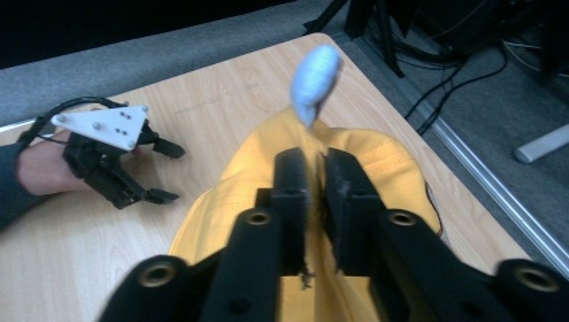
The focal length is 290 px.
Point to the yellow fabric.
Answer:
[383, 167]

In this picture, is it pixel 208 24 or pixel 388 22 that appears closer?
pixel 388 22

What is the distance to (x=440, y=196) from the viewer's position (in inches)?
16.63

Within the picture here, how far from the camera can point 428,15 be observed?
4.313ft

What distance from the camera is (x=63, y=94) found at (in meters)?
1.17

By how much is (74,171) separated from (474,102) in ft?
5.00

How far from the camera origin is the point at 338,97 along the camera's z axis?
1.669ft

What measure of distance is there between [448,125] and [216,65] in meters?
1.11

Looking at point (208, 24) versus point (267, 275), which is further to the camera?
point (208, 24)

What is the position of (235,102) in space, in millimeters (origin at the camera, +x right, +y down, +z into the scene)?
(-81, -97, 490)

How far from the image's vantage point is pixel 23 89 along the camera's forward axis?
1.16m

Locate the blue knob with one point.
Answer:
(313, 81)

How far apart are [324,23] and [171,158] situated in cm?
119.2

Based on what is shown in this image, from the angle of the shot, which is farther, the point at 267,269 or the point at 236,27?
the point at 236,27

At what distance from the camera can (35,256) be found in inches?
13.81

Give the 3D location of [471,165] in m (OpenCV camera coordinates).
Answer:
(0.742, 0.020, 1.146)

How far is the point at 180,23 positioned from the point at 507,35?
5.442 feet

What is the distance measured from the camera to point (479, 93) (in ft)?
4.47

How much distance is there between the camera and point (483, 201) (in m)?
1.09
